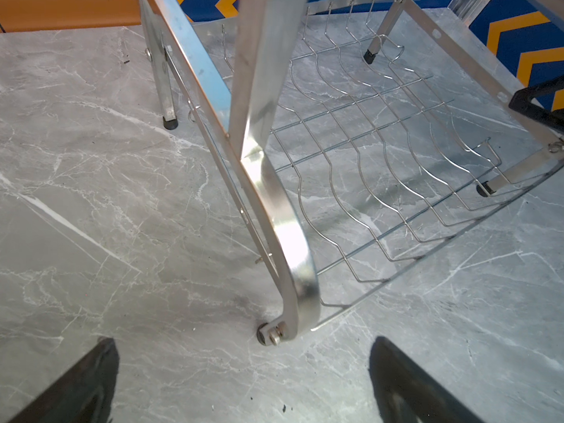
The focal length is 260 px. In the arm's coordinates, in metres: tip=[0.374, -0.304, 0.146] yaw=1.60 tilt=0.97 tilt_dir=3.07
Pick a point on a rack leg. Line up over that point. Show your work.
Rack leg: at (155, 48)
Where the gripper would land: (219, 355)
Error right in the image ≈ -0.069 m
Error up in the image ≈ 0.215 m
Image right, in the arm's axes = (cos(yaw), sin(yaw)) = (cos(1.60), sin(1.60)) = (-0.029, 1.000)
Image up, in the arm's axes = (-sin(yaw), cos(yaw)) = (-1.000, -0.029)
Move = error right × image right + error up × image up = -0.069 × (-0.029, 1.000) + 0.215 × (-1.000, -0.029) = (-0.213, -0.075) m
New position = tip + move = (0.374, -0.304) + (-0.213, -0.075) = (0.161, -0.379) m
Length of the move = √((-0.213)² + (-0.075)²) = 0.226 m
Lined up before the move (within 0.02 m)? 0.226 ≥ 0.02, so no
